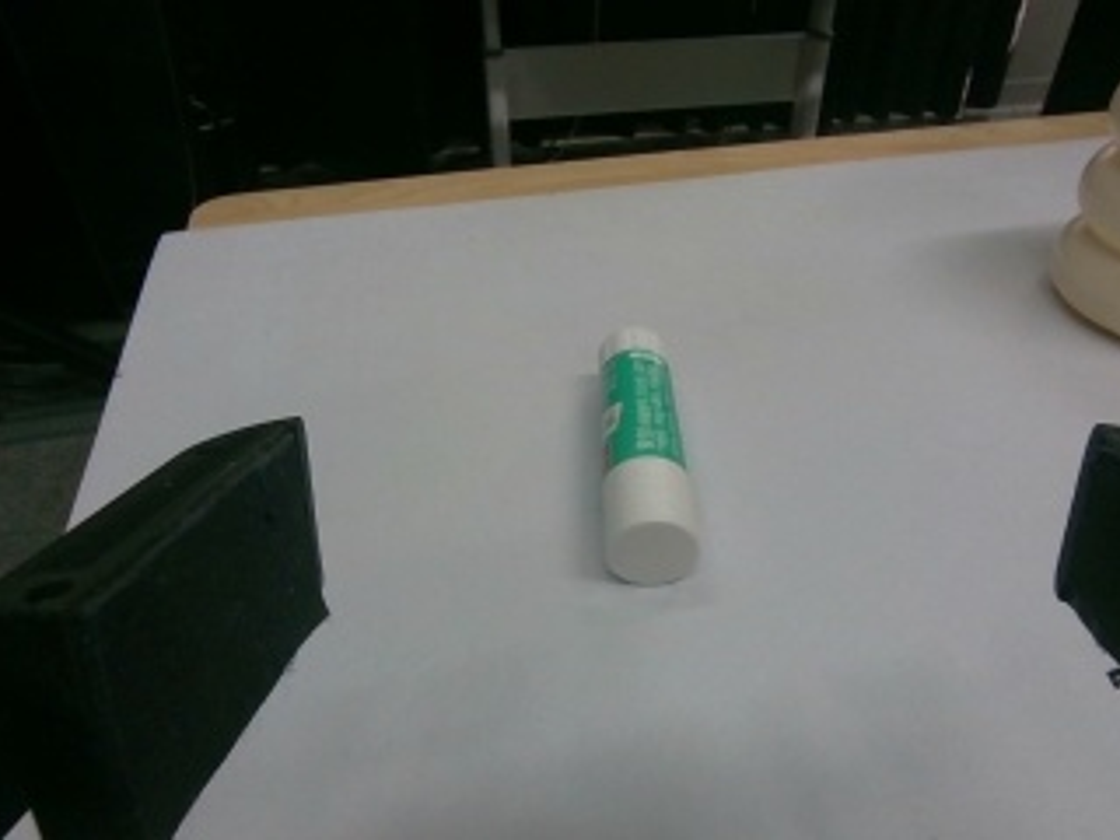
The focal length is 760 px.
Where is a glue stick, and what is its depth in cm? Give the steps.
Position in the image: (649, 505)
Opposite edges: (605, 456), (679, 454)
Span in pixels = √((679 − 605)² + (456 − 454)²) = 74 px
Actual span ≈ 2.1 cm
Distance = focal length × actual span ÷ span in pixels = 760 × 2.1 ÷ 74 = 21.6 cm
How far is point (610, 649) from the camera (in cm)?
19.6
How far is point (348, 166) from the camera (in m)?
1.769
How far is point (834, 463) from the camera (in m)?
0.254
